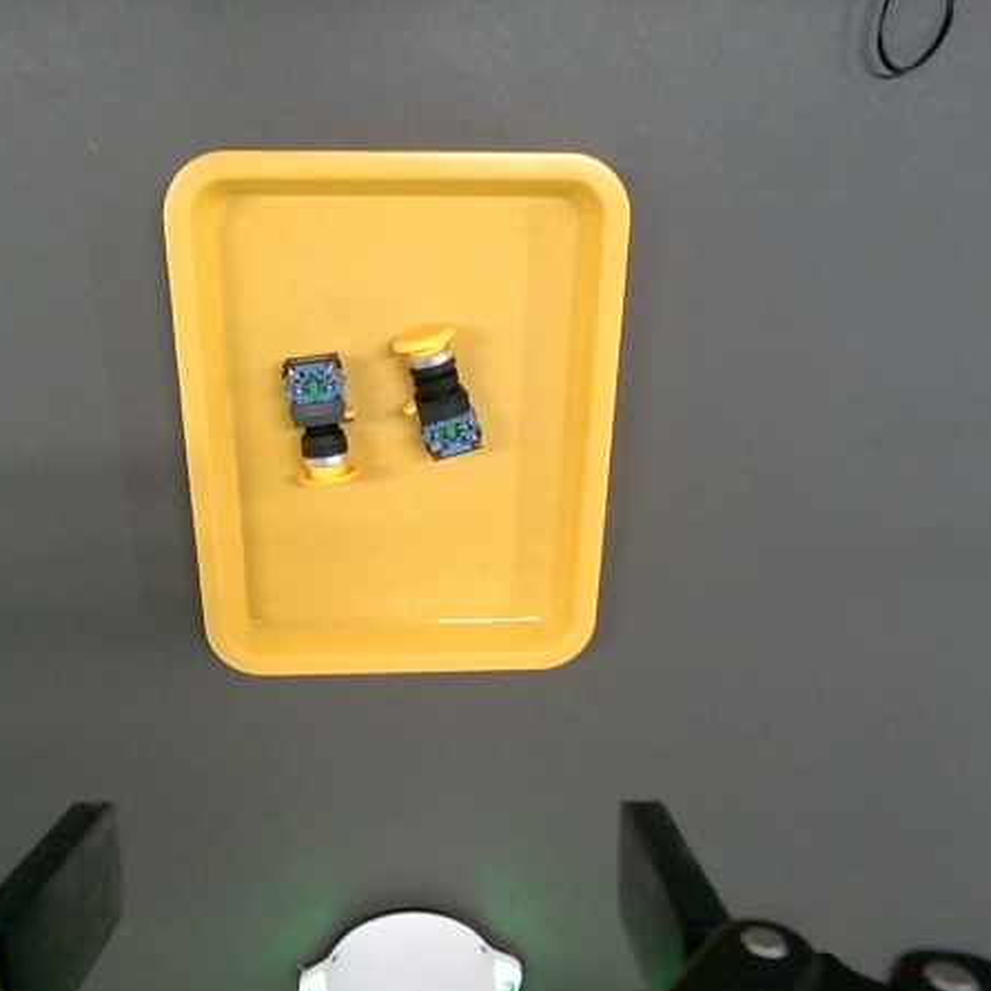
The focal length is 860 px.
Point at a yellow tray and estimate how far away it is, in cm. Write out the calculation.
Location: (460, 562)
Endpoints: (396, 154), (396, 670)
Size in the image = 670 - 154 = 516 px
Physical size ≈ 33.4 cm
Distance = focal length * physical size / size in the image = 860 * 33.4 / 516 = 55.7 cm
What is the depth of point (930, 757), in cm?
67.5
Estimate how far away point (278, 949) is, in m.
0.728
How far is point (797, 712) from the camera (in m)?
0.654
